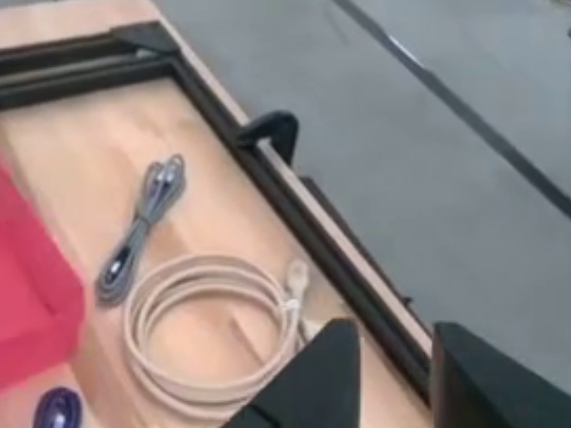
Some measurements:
Camera-to-spot at pixel (x=559, y=412) range? Answer in m.
0.07m.
Camera-to-spot at pixel (x=239, y=70) range? Answer in m.
2.43m.
Camera-to-spot at pixel (x=205, y=45) range? Answer in m.
2.50m.
Camera-to-spot at pixel (x=515, y=148) range? Answer in m.
2.35m.
Camera-to-spot at pixel (x=432, y=26) range? Answer in m.
2.88m.
